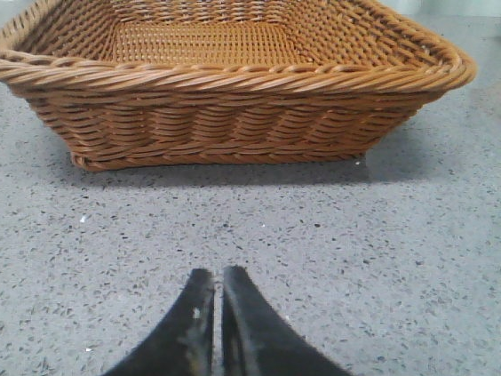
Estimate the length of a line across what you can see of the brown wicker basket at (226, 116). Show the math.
True size ≈ 20.5 cm
Edge pixels: (7, 85), (462, 85)
Size in the image = 462 - 7 = 455 px
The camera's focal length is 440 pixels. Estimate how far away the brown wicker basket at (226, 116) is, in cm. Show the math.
Depth = focal length · true size / size in the image = 440 · 20.5 / 455 = 19.8 cm
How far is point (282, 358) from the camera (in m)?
0.069
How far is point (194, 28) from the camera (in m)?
0.444
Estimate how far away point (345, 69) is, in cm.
20.6
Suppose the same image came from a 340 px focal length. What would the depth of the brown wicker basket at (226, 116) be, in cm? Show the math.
Depth = focal length · true size / size in the image = 340 · 20.5 / 455 = 15.3 cm
